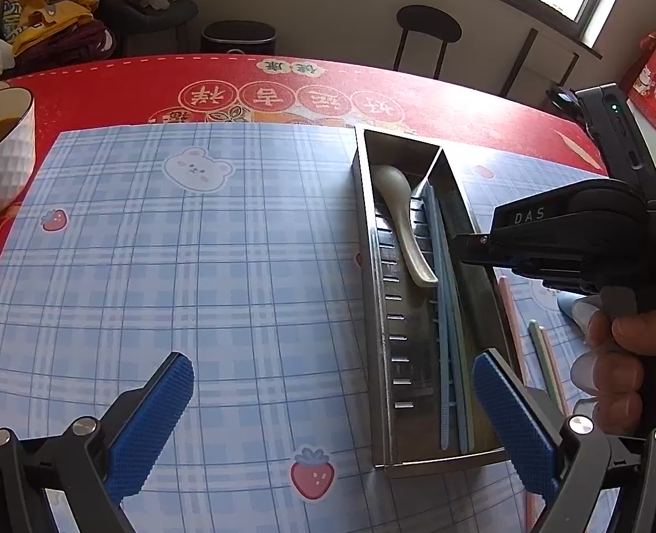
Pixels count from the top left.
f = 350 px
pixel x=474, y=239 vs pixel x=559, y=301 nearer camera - Pixel x=474, y=239.
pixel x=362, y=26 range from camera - 40 in.
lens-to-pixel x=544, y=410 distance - 3 in.
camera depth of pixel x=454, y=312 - 10 in.
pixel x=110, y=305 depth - 8 in.
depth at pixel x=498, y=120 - 20 in.
